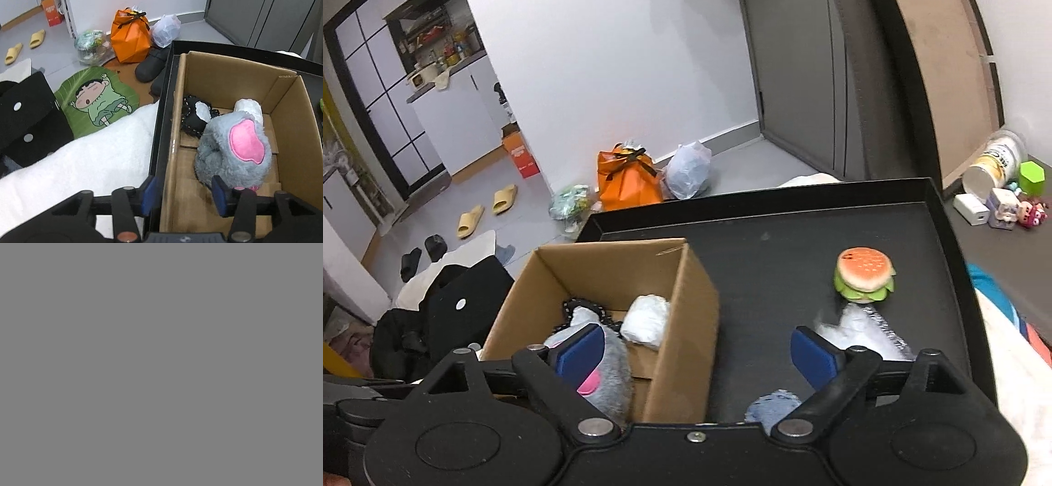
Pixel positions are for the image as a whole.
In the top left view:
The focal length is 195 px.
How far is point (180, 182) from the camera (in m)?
0.228
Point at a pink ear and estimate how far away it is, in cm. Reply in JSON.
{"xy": [236, 152], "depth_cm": 17.6}
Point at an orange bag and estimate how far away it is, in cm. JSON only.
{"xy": [131, 34], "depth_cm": 84.6}
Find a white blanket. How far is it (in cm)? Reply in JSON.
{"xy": [69, 168], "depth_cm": 22.5}
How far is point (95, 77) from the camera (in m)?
0.894
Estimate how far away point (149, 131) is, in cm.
26.6
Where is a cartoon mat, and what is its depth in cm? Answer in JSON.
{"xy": [98, 100], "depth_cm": 82.6}
